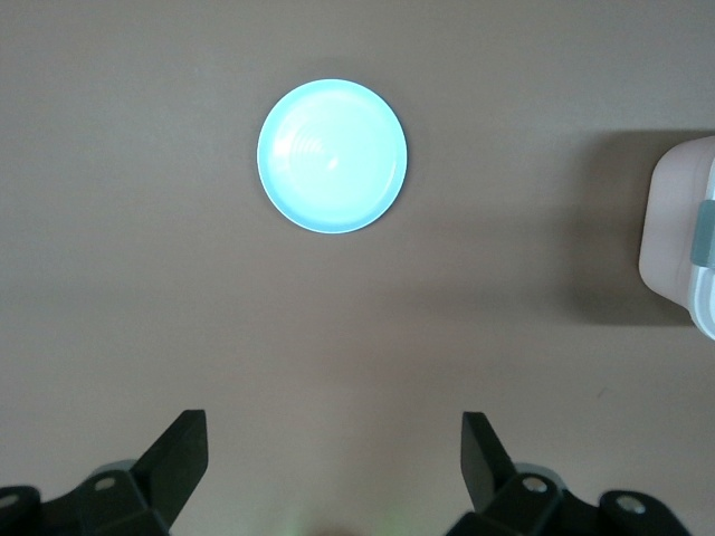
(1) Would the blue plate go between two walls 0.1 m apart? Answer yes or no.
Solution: No
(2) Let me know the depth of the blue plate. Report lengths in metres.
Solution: 0.542 m
